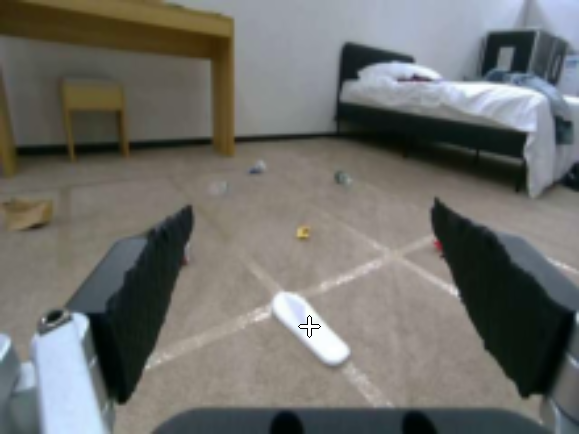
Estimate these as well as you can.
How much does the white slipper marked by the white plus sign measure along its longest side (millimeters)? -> 275 mm
